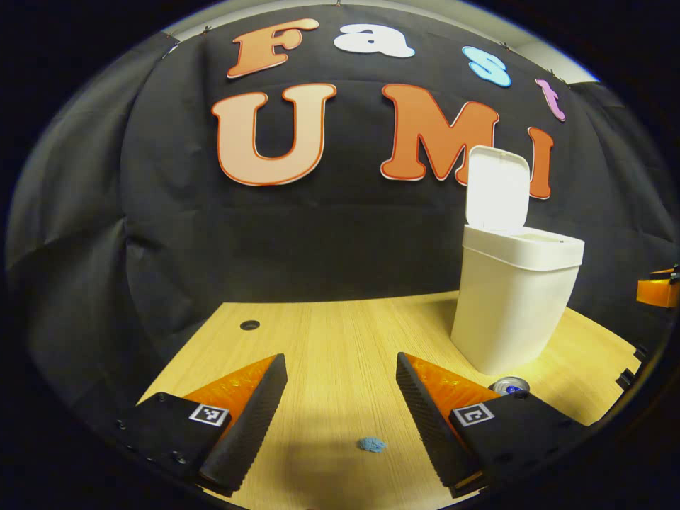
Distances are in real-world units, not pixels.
pixel (395,404) to pixel (343,384) dist: 10 cm
pixel (222,263) depth: 58 cm
depth margin pixel (343,384) over pixel (395,404): 6 cm
pixel (498,252) distance to camera: 28 cm
pixel (512,348)/pixel (482,339) closer to camera: pixel (512,348)
pixel (171,197) camera depth: 45 cm
pixel (498,252) ↔ pixel (512,348) distance: 18 cm
